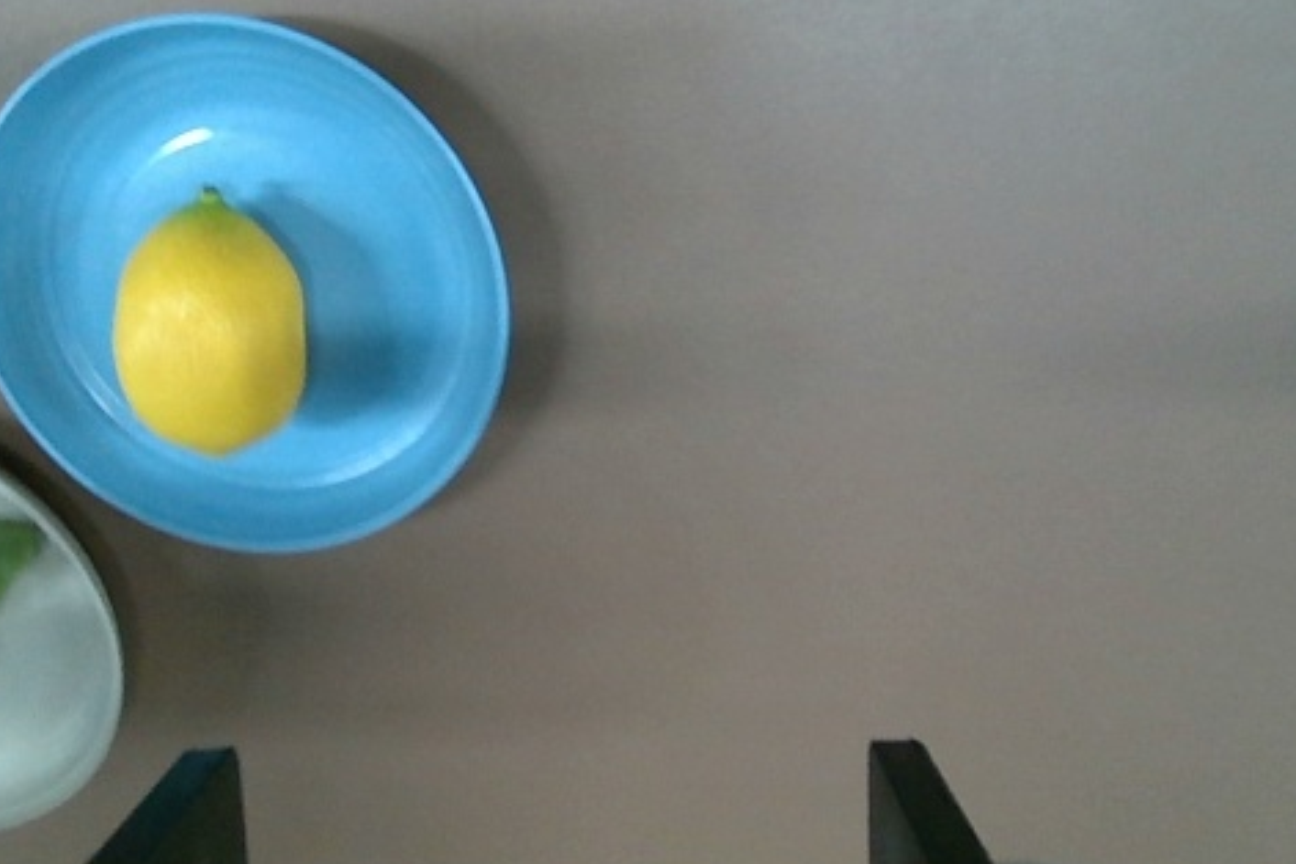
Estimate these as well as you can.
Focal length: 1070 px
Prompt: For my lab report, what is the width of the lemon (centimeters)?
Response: Around 7.3 centimetres.

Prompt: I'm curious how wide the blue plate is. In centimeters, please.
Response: Around 19.8 centimetres.

